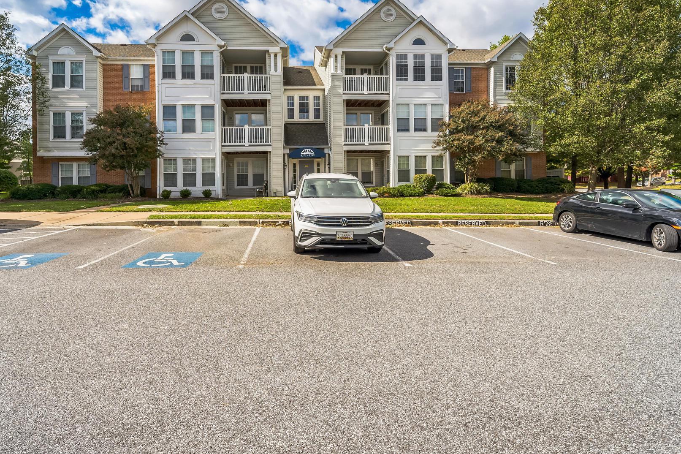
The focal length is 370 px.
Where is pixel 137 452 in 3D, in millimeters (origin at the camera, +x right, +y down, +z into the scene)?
(-1259, 1384, 2339)

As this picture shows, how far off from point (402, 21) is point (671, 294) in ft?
78.5

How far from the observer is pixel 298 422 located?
106 inches

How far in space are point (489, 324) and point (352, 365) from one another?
200 centimetres

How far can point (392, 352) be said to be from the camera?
3.85m

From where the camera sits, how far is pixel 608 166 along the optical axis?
24613mm

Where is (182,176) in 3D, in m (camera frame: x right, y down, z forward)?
(-10.21, -3.26, 23.44)

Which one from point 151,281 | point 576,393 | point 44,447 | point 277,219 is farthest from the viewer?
point 277,219

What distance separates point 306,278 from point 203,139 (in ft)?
64.8

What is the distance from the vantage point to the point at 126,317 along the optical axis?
4624 millimetres

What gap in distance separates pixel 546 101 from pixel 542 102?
0.43 m

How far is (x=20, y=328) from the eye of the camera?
418 cm

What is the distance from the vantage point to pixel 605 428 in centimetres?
277

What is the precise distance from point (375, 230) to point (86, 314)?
5439mm

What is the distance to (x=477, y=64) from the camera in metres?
26.9

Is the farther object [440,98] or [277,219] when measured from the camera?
[440,98]

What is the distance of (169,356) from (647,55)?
2558cm

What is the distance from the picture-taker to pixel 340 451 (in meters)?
2.41

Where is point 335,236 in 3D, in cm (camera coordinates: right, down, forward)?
(-14, 18, 803)

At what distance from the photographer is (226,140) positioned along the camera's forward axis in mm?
23769

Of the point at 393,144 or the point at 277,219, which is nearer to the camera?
the point at 277,219

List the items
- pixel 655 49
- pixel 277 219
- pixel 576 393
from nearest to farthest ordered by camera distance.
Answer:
pixel 576 393, pixel 277 219, pixel 655 49
